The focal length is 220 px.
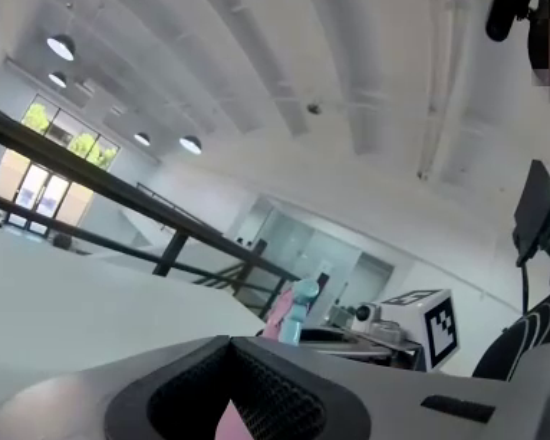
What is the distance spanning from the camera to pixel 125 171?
6209 mm

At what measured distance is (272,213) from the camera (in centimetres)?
681.2

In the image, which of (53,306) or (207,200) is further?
(207,200)

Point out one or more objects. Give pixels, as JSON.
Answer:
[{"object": "spray bottle", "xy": [285, 311]}]

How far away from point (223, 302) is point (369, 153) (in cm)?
442.9

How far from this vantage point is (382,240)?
374.0cm

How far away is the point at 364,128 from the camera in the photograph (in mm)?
3859

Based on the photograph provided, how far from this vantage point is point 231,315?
91.6 cm

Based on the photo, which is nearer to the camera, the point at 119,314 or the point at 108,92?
the point at 119,314

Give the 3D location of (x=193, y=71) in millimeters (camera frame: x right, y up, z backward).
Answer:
(-1633, 3308, -4013)

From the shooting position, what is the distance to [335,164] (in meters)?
4.643

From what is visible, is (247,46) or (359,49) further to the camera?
(247,46)

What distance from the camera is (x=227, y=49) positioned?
3.385 m

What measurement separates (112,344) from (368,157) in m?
4.874

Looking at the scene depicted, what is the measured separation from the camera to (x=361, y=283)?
18.171 feet

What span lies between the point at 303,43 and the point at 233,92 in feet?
7.652

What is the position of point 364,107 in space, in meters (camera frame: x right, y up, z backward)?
(1.463, 1.773, -3.273)

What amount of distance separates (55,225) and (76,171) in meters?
0.209
